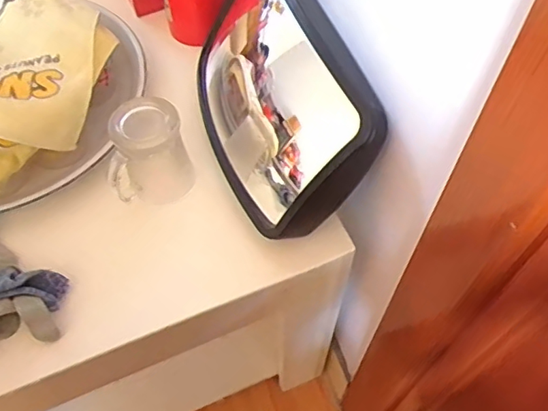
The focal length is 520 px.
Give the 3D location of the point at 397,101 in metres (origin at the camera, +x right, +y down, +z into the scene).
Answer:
(0.211, -0.179, 0.889)

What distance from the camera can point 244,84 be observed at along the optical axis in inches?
22.31

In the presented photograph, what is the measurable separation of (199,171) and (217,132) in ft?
0.159

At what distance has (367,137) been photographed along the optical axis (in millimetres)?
402

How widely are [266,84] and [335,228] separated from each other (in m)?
0.186

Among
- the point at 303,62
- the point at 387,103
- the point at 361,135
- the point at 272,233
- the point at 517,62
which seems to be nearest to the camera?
the point at 517,62

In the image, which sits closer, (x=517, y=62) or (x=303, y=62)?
(x=517, y=62)

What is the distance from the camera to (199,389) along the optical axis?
2.654ft

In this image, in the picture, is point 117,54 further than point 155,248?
Yes

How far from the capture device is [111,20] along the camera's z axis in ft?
2.032

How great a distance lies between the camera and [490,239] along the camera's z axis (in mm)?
321

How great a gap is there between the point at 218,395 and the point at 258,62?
0.533 m

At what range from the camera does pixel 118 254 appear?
52.6 cm

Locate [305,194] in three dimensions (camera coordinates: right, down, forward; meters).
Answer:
(0.027, -0.009, 0.442)

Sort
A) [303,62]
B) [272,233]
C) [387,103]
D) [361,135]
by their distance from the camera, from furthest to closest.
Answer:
1. [387,103]
2. [303,62]
3. [272,233]
4. [361,135]

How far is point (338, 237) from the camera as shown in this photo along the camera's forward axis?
1.703ft

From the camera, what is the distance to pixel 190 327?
494mm

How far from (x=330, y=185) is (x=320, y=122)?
18.0 centimetres

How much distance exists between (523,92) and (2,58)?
557mm

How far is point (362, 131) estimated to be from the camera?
399 millimetres

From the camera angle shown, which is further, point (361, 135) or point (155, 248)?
point (155, 248)

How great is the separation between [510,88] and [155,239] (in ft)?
1.242

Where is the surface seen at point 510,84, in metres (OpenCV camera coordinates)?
(0.113, -0.058, 0.249)
